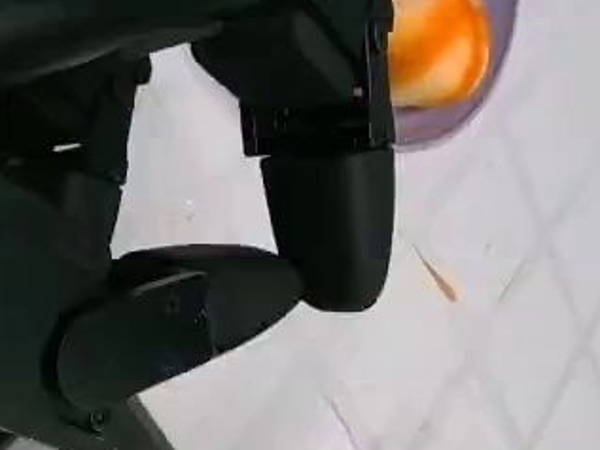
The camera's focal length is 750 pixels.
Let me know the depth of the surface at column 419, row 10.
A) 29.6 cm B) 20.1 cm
A) 29.6 cm
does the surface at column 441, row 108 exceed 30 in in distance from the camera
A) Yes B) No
B) No
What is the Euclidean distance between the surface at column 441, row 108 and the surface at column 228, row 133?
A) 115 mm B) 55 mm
A) 115 mm
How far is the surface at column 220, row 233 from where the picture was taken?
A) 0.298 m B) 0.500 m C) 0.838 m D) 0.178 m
A) 0.298 m
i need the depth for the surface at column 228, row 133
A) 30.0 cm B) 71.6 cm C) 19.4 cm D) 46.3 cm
A) 30.0 cm
